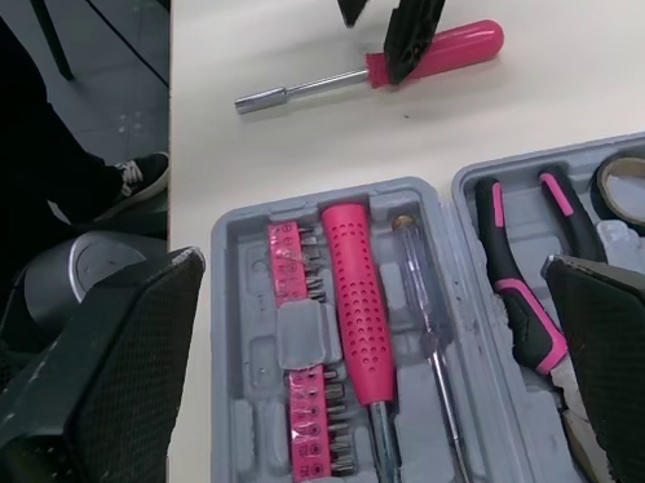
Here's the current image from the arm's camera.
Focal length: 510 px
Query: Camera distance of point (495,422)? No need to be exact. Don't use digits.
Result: Twenty centimetres.
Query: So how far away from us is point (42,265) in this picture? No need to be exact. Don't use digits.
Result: Thirty-five centimetres.
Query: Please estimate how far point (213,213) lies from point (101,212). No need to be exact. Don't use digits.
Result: Ninety-two centimetres.
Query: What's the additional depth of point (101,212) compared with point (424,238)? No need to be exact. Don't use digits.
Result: Eighty-seven centimetres.
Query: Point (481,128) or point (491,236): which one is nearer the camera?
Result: Point (491,236).
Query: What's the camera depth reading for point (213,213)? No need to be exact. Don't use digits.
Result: Twenty-nine centimetres.
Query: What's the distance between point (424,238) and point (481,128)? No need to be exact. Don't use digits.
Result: Nine centimetres.
